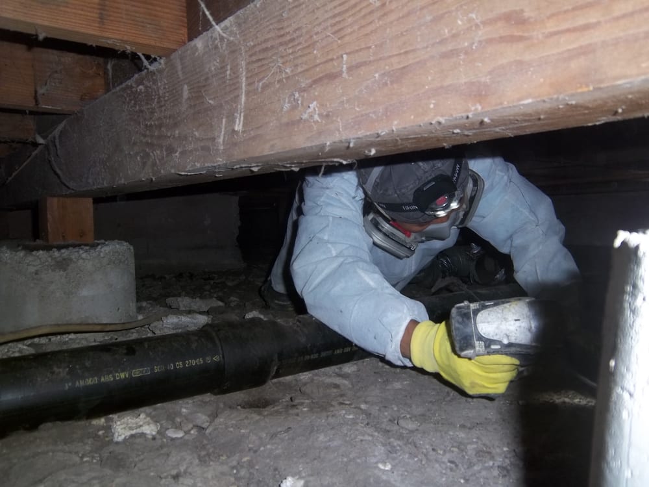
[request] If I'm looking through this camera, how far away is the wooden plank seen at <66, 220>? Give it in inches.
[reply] It's roughly 42 in from the lens.
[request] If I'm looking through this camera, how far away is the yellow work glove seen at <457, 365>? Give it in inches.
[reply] It's roughly 30 in from the lens.
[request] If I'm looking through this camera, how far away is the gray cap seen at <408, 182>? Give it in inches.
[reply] It's roughly 34 in from the lens.
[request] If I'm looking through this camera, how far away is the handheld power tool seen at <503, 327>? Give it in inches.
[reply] It's roughly 27 in from the lens.
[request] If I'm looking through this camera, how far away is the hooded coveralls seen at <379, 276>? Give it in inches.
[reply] It's roughly 34 in from the lens.
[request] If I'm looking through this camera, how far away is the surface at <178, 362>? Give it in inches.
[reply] It's roughly 31 in from the lens.
